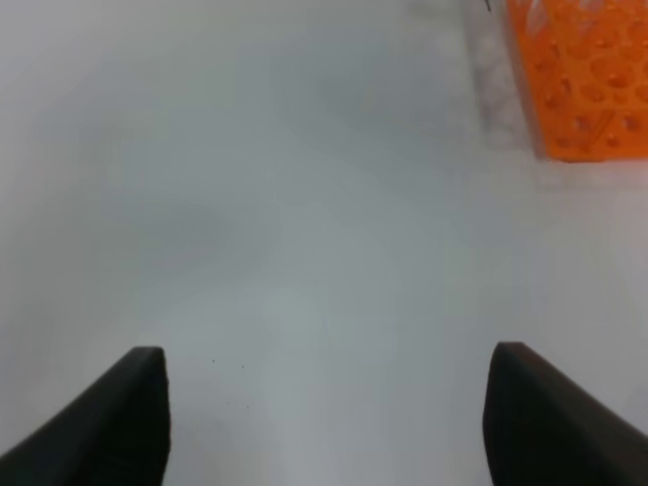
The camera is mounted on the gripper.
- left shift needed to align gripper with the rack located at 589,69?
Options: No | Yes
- No
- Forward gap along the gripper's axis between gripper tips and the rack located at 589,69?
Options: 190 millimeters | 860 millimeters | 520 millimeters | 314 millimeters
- 314 millimeters
